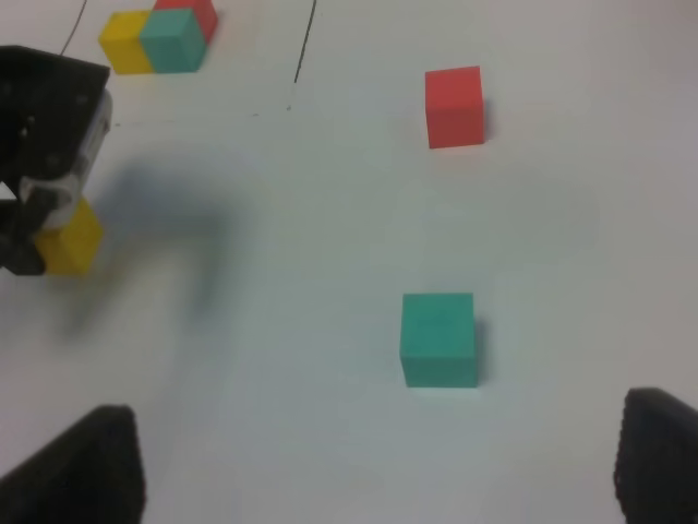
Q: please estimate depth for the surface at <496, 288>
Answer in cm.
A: 41.9 cm.
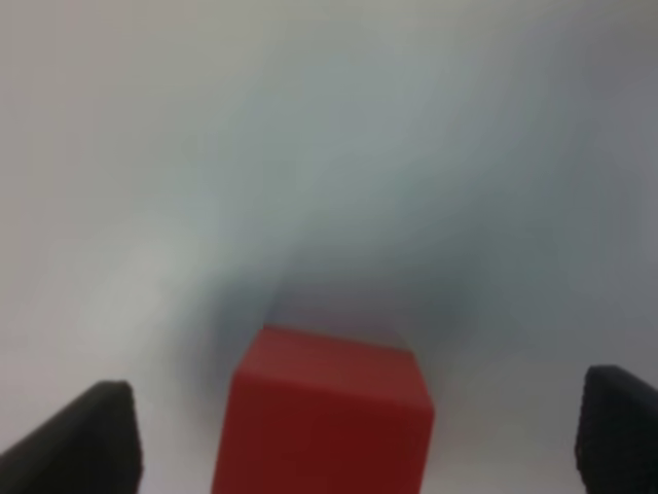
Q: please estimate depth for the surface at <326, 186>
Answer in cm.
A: 16.5 cm.
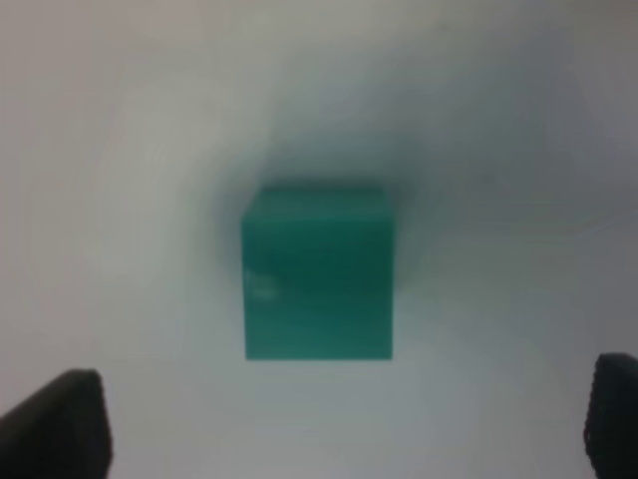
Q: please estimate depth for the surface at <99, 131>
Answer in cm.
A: 19.8 cm.
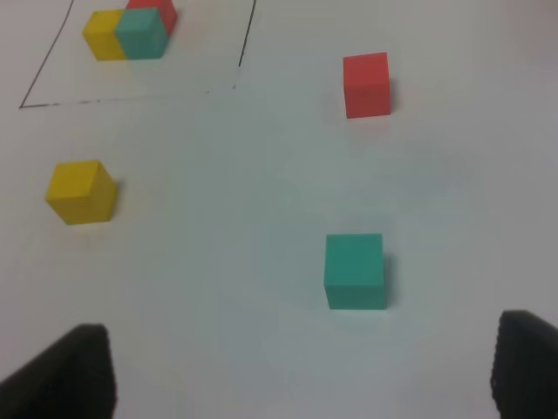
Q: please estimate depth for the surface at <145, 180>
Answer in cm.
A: 50.2 cm.
